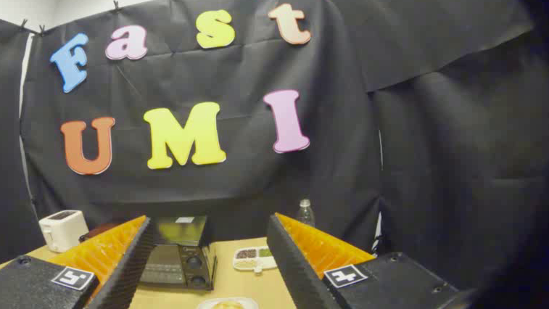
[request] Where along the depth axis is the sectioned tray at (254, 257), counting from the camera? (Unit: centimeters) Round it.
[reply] Approximately 71 cm.
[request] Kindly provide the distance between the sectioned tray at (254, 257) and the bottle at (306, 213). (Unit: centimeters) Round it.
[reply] My estimate is 24 cm.
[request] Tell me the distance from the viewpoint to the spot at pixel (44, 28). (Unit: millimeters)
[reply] Somewhere near 686 mm.
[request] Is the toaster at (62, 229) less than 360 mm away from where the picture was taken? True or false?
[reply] false
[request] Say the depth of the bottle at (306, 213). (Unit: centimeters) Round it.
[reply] I'd say 70 cm.
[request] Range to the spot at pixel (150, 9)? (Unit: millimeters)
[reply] Depth: 861 mm.
